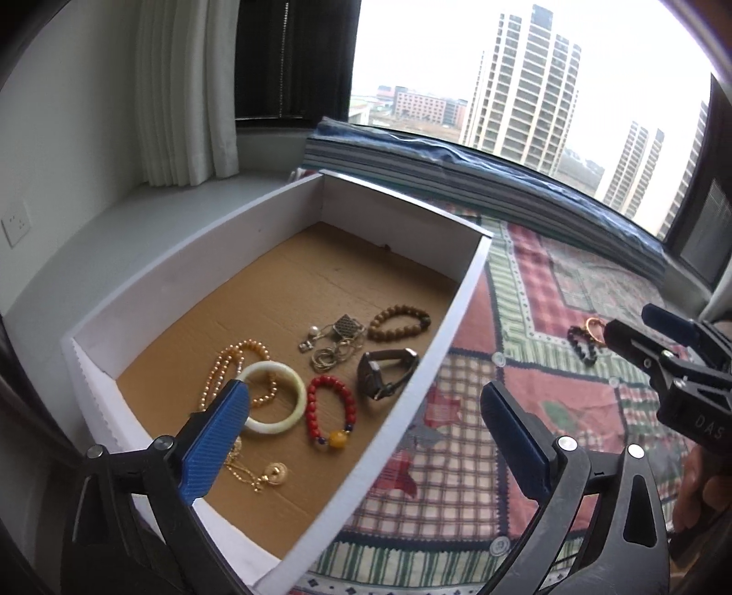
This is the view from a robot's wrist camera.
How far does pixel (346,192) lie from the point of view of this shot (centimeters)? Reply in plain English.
I'd estimate 46.2cm.
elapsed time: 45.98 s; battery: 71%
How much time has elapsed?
The elapsed time is 45.98 s.
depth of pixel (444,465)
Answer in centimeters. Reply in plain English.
Depth: 24.3cm.
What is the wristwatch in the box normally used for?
It is normally worn on the wrist to tell the time.
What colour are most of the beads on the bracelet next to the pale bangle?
Most of its beads are red.
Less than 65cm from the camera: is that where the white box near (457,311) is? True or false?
true
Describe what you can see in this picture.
An open white-sided box holding bracelets, a bangle, a watch and other jewellery sits on a patchwork cover by a window, with black and blue gripper jaws in the foreground and tall buildings outside.
